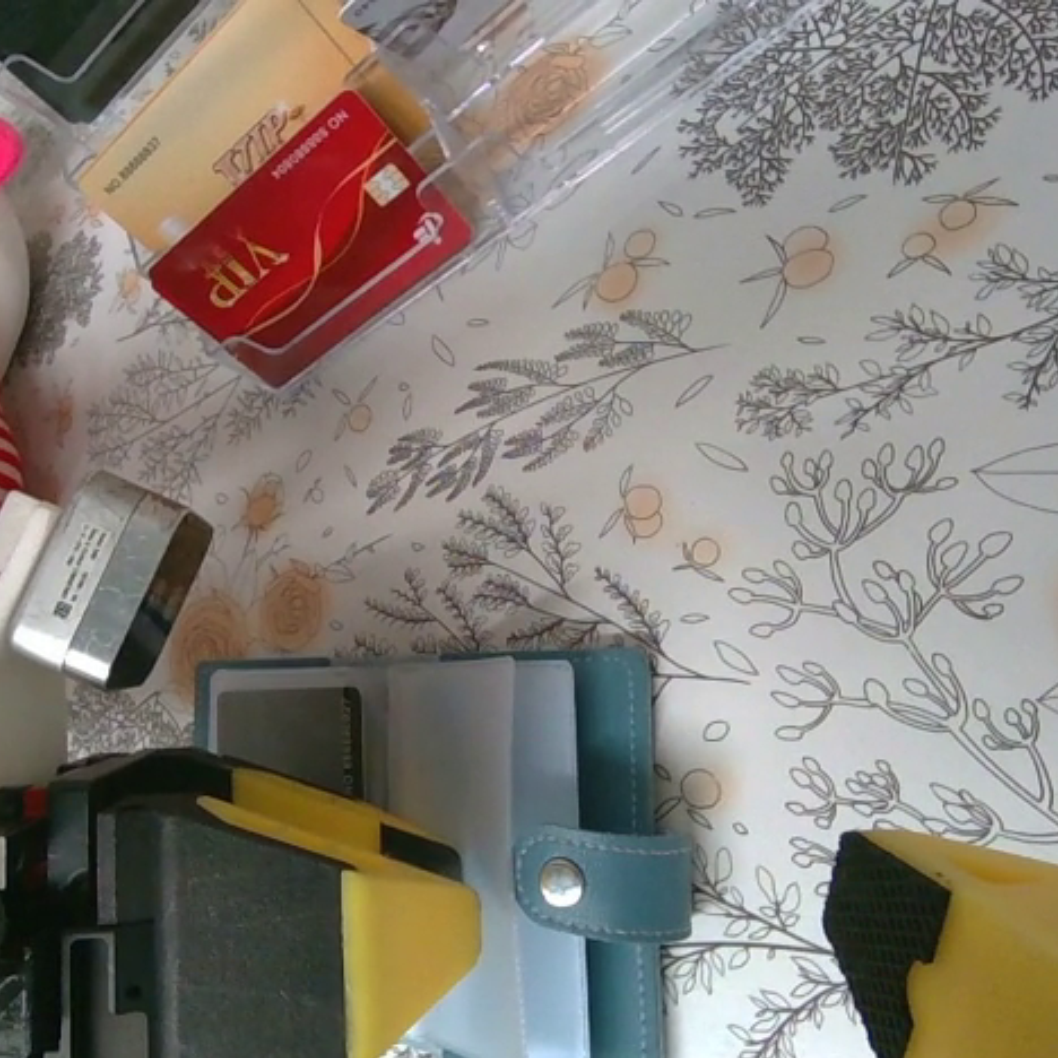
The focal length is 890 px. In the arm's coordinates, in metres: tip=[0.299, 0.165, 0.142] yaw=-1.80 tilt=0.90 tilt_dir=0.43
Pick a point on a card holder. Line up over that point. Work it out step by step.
Card holder: pixel (613, 772)
Spot straight below the gripper: (772, 803)
Offset right in the image ≈ -0.033 m
Offset up in the image ≈ 0.008 m
Image right, in the arm's axes = (cos(yaw), sin(yaw)) = (cos(-1.80), sin(-1.80)) = (-0.227, -0.974)
Image up, in the arm's axes = (-sin(yaw), cos(yaw)) = (0.974, -0.227)
Move = offset right × image right + offset up × image up = -0.033 × (-0.227, -0.974) + 0.008 × (0.974, -0.227) = (0.015, 0.030) m
Goal = tip + move = (0.299, 0.165) + (0.015, 0.030) = (0.314, 0.195) m
Distance to move = √(0.015² + 0.030²) = 0.034 m
Lined up already (within 0.02 m)? 0.034 ≥ 0.02, so no
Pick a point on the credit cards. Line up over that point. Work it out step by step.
Credit cards: pixel (319, 247)
Spot straight below the gripper: (772, 803)
Offset right in the image ≈ -0.101 m
Offset up in the image ≈ 0.158 m
Image right, in the arm's axes = (cos(yaw), sin(yaw)) = (cos(-1.80), sin(-1.80)) = (-0.227, -0.974)
Image up, in the arm's axes = (-sin(yaw), cos(yaw)) = (0.974, -0.227)
Move = offset right × image right + offset up × image up = -0.101 × (-0.227, -0.974) + 0.158 × (0.974, -0.227) = (0.177, 0.063) m
Goal = tip + move = (0.299, 0.165) + (0.177, 0.063) = (0.476, 0.228) m
Distance to move = √(0.177² + 0.063²) = 0.188 m
Lined up already (within 0.02 m)? 0.188 ≥ 0.02, so no
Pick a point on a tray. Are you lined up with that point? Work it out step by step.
Tray: pixel (636, 64)
Spot straight below the gripper: (772, 803)
Offset right in the image ≈ -0.011 m
Offset up in the image ≈ 0.194 m
Image right, in the arm's axes = (cos(yaw), sin(yaw)) = (cos(-1.80), sin(-1.80)) = (-0.227, -0.974)
Image up, in the arm's axes = (-sin(yaw), cos(yaw)) = (0.974, -0.227)
Move = offset right × image right + offset up × image up = -0.011 × (-0.227, -0.974) + 0.194 × (0.974, -0.227) = (0.191, -0.033) m
Goal = tip + move = (0.299, 0.165) + (0.191, -0.033) = (0.490, 0.132) m
Distance to move = √(0.191² + (-0.033)²) = 0.194 m
Lined up (within 0.02 m)? 0.194 ≥ 0.02, so no
